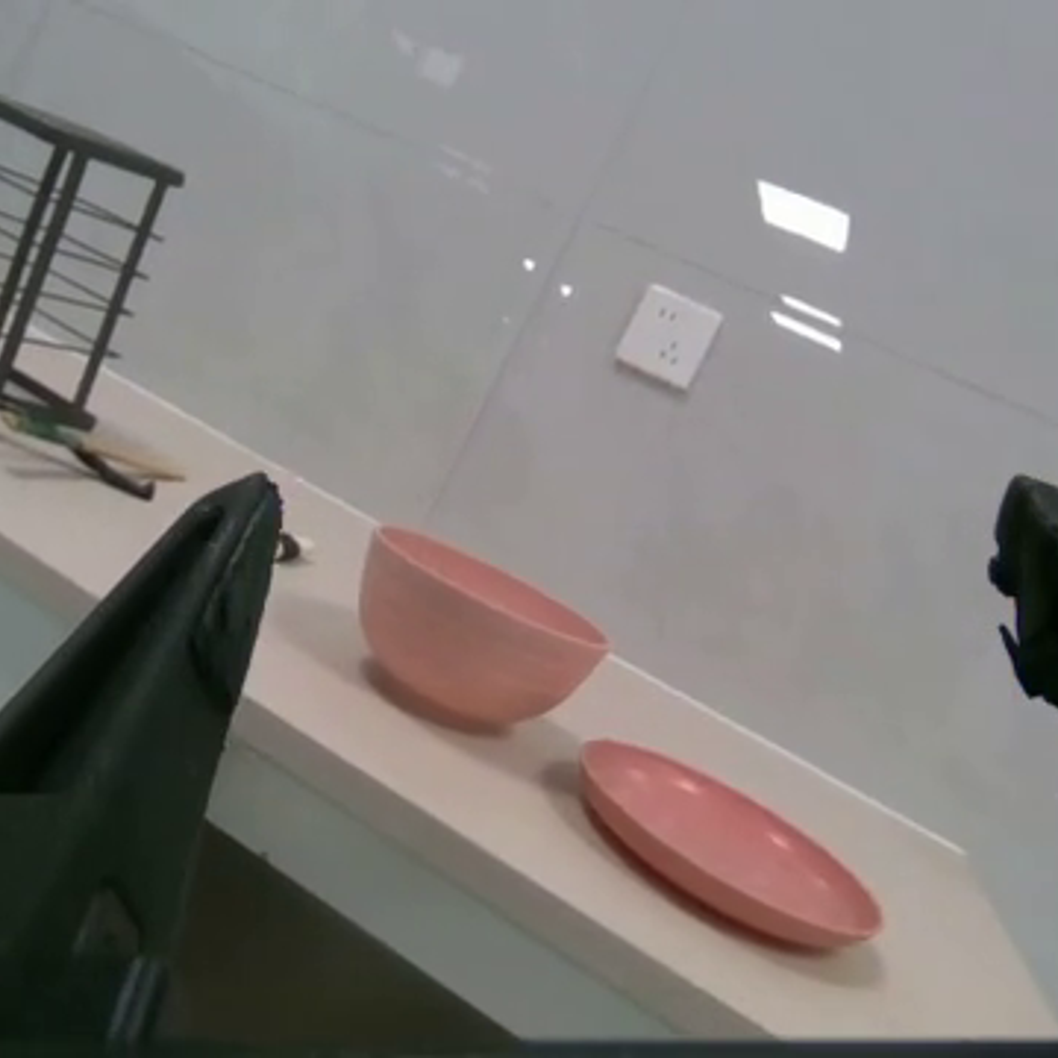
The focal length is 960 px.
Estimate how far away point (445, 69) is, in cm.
102.2
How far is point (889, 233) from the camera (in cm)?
89.6
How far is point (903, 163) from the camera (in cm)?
89.2
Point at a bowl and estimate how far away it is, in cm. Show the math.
Location: (483, 624)
Endpoints: (360, 591), (568, 695)
Apparent size = √((568 − 360)² + (695 − 591)²) = 233 px
Real size ≈ 12.1 cm
Depth = focal length × real size / apparent size = 960 × 12.1 / 233 = 49.9 cm
